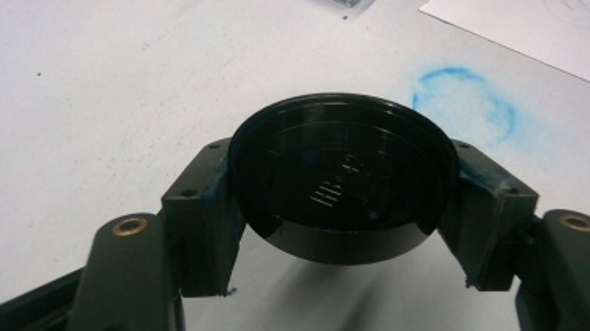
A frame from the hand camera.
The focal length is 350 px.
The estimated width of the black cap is 5.7 cm.
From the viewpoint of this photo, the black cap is 9.4 cm away.
